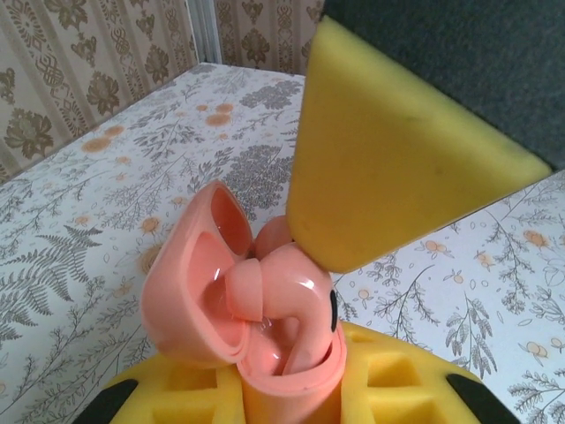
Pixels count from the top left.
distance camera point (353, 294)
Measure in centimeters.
Its depth is about 30.3 cm.
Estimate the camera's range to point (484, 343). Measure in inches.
Maybe 10.5 in.
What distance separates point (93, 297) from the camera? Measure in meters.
Point (93, 297) sits about 0.308 m away.
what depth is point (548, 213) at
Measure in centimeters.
37.1 cm.
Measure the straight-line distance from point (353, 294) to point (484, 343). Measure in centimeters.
Straight line: 10.7 cm.
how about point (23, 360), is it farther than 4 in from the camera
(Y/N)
Y.
